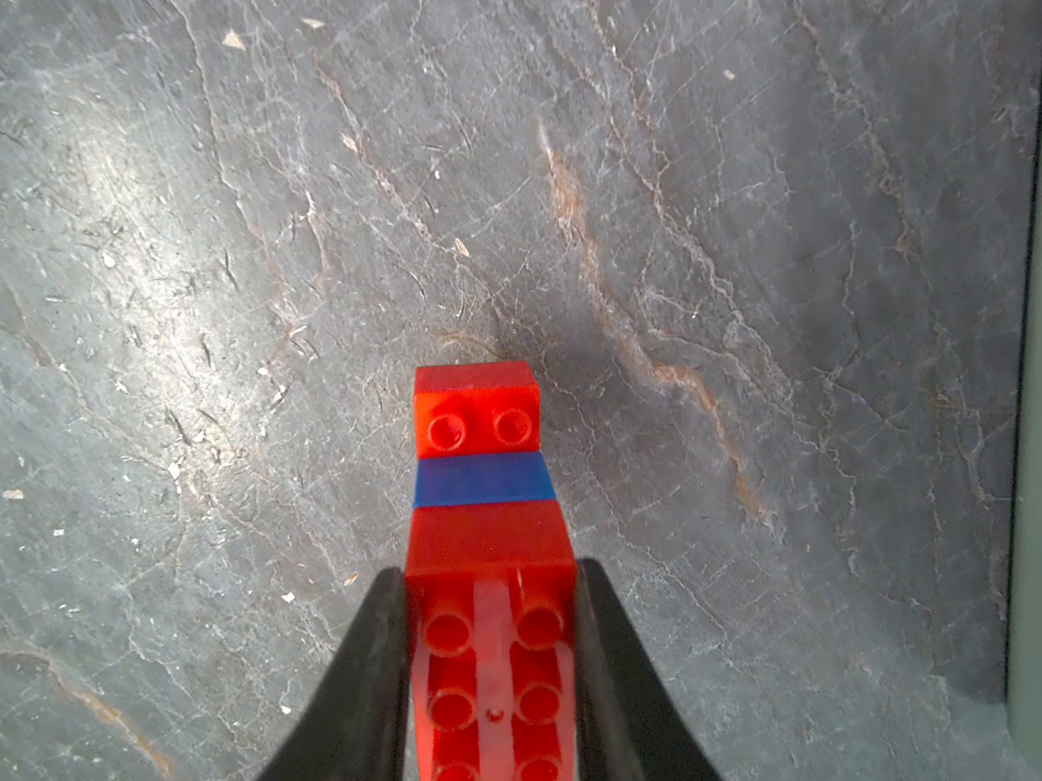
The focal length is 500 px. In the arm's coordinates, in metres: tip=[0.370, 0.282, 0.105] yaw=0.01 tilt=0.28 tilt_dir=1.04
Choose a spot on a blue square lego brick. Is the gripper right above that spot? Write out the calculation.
Blue square lego brick: at (509, 475)
Where the gripper would land: (489, 612)
Gap right in the picture ≈ 0.008 m
Gap up in the picture ≈ 0.014 m
Picture right, in the arm's axes = (cos(yaw), sin(yaw)) = (cos(0.01), sin(0.01)) = (1.000, 0.010)
Picture up, in the arm's axes = (-sin(yaw), cos(yaw)) = (-0.010, 1.000)
Move = gap right · picture right + gap up · picture up = 0.008 · (1.000, 0.010) + 0.014 · (-0.010, 1.000) = (0.008, 0.014) m
New position = tip + move = (0.370, 0.282) + (0.008, 0.014) = (0.378, 0.296) m
Length of the move = √(0.008² + 0.014²) = 0.016 m
Lined up (within 0.02 m)? 0.016 < 0.02, so yes
